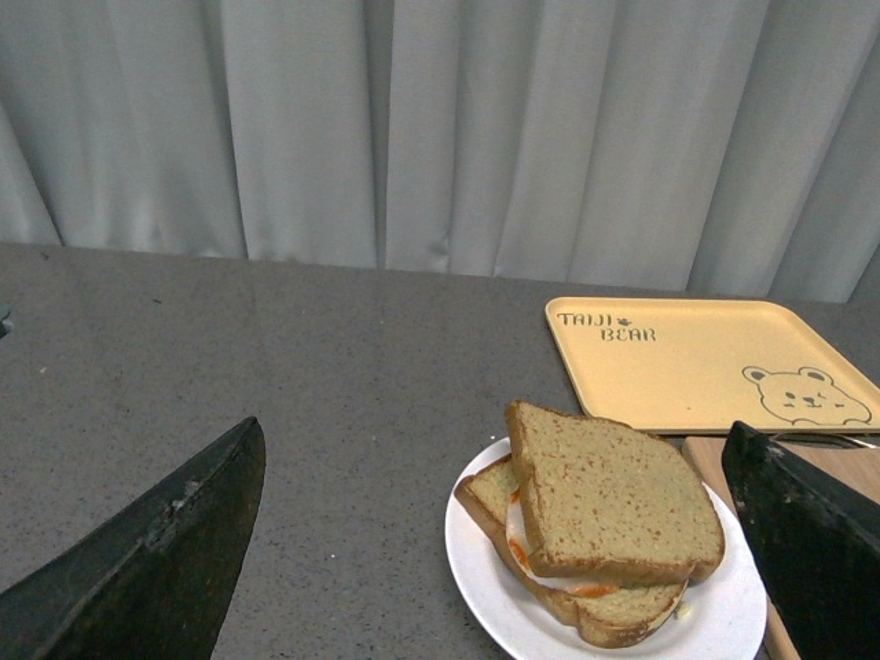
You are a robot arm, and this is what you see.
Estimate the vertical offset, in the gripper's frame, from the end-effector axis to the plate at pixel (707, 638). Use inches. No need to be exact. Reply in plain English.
Roughly 10 inches down.
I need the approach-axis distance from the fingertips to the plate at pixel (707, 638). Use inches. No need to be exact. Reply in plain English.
The plate at pixel (707, 638) is 4 inches ahead.
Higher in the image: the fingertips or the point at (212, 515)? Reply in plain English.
In the image, the fingertips appear higher than the point at (212, 515).
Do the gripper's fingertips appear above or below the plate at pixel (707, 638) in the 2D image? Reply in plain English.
The gripper's fingertips appear above the plate at pixel (707, 638) in the 2D image.
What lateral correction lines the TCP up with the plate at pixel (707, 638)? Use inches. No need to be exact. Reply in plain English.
6 inches right, approximately.
